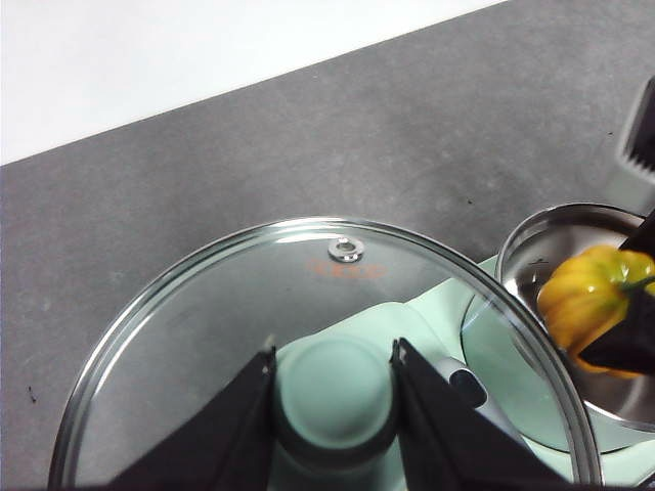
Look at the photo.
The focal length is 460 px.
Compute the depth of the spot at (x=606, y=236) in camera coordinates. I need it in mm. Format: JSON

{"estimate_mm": 331}

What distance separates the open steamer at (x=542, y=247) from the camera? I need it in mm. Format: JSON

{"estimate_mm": 323}

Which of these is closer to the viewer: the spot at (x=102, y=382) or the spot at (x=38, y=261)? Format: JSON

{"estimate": "spot at (x=102, y=382)"}

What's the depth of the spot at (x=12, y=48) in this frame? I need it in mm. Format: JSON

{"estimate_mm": 433}

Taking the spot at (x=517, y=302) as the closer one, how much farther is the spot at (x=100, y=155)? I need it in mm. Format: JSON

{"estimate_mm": 369}

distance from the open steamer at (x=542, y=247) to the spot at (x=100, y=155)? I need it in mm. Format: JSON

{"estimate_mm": 472}

